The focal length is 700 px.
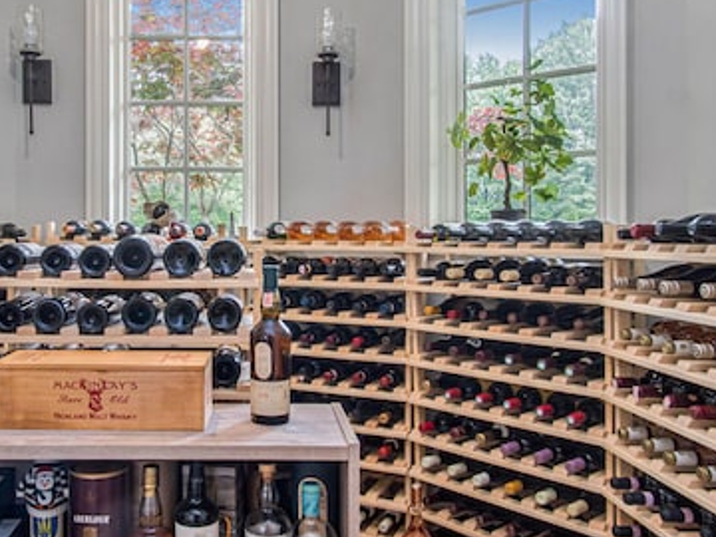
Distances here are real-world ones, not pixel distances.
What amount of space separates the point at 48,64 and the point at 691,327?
3.18 meters

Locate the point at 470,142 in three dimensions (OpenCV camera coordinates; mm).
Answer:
(483, -558, 3159)

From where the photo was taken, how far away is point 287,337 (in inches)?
60.3

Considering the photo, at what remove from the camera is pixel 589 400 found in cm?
280

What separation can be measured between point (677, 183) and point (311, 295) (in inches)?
61.0

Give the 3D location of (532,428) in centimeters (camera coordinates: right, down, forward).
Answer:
(63, 59, 272)

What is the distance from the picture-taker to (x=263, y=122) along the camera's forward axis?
145 inches

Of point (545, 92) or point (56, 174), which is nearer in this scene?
point (545, 92)

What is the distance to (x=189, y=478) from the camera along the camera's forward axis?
4.84 ft

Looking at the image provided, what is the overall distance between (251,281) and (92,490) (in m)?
0.68

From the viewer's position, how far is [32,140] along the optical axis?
11.7ft

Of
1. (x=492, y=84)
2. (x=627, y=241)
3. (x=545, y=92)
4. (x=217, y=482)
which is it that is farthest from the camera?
(x=492, y=84)

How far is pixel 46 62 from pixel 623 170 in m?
2.85

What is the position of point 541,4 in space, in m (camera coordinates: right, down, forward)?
(0.84, -1.22, 3.34)

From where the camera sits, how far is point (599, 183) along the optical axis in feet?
10.3

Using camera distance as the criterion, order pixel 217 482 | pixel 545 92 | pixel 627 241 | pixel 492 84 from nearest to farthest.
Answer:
pixel 217 482, pixel 627 241, pixel 545 92, pixel 492 84

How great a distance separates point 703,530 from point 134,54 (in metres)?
3.35

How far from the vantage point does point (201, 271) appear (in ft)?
6.08

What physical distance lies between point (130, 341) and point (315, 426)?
53 cm

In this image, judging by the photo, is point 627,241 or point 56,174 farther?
point 56,174

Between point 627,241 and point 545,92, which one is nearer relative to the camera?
point 627,241

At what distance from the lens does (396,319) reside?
310 cm

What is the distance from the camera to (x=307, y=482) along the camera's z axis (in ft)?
4.75
